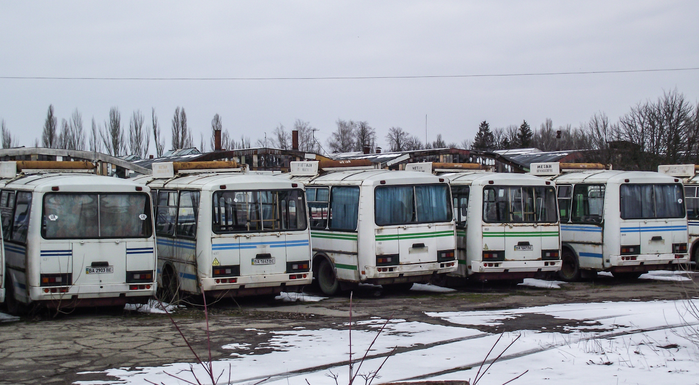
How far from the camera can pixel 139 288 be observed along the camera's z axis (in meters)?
12.0

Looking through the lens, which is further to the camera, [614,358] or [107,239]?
[107,239]

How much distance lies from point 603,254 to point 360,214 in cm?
610

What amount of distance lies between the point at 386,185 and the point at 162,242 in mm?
4692

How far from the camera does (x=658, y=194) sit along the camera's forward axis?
16.7m

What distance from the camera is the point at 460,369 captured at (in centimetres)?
768

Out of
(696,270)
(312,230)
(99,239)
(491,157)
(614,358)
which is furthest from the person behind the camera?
(491,157)

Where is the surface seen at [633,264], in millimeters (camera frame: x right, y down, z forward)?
(6425, 1628, 16203)

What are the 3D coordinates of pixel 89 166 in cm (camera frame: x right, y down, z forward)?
(-583, -59, 1609)

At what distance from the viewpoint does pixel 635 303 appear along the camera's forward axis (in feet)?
42.0

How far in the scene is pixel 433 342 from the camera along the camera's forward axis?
918 cm

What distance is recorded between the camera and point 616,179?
1636 centimetres

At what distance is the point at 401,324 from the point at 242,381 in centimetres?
393

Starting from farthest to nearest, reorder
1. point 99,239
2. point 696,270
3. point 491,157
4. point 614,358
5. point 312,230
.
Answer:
point 491,157 > point 696,270 > point 312,230 > point 99,239 > point 614,358

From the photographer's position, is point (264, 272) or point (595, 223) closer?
point (264, 272)

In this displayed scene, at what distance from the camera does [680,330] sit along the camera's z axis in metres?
9.66

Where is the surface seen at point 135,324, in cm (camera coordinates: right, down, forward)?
(-329, 203, 1102)

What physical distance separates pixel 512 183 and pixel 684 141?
90.7 ft

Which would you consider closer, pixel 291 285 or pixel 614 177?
pixel 291 285

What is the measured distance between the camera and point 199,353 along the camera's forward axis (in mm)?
8516

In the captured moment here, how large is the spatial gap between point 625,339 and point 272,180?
6985mm

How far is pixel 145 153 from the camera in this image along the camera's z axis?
64438mm

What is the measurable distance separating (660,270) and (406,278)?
6.55 metres
